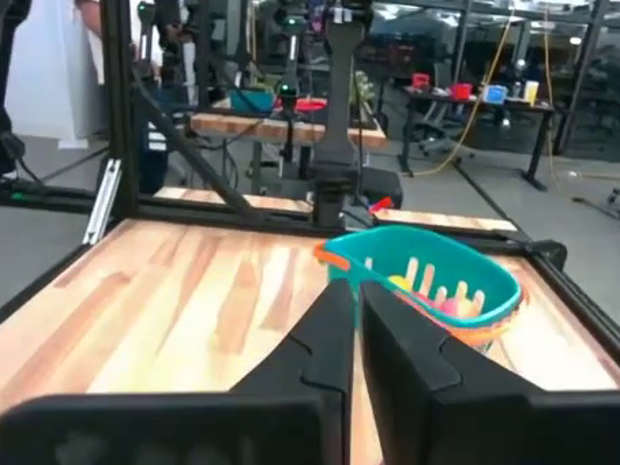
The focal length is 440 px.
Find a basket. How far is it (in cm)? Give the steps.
Pixel: (444, 269)
Opposite edges: (342, 237), (511, 316)
Size in the image = sqrt((511 - 342)**2 + (316 - 237)**2) = 187 px
Physical size ~ 23.0 cm
Distance = focal length * physical size / size in the image = 440 * 23.0 / 187 = 54.1 cm
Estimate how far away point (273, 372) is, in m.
0.06
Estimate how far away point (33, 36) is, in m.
3.77
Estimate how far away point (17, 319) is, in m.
0.50
